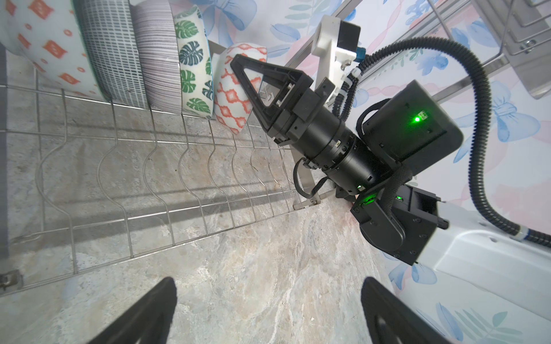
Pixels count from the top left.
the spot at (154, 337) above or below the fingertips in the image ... below
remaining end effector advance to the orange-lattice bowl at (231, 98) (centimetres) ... 18.1
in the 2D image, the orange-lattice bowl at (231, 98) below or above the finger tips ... above
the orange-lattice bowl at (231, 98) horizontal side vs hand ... left
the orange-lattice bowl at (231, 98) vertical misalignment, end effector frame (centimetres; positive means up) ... 6.3
